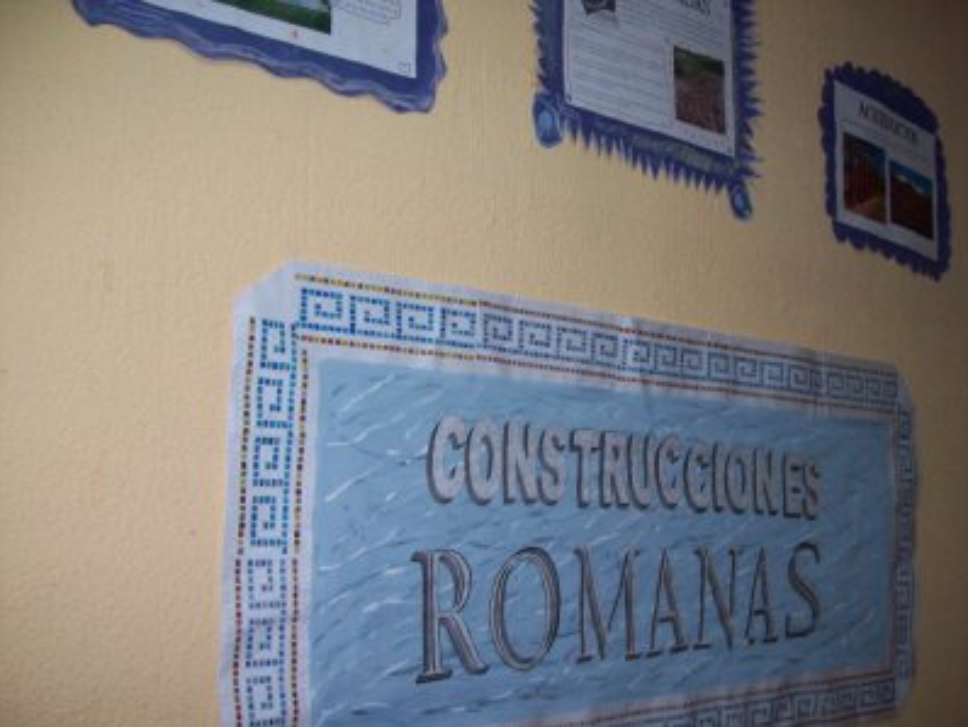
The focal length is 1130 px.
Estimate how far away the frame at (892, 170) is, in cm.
171.7
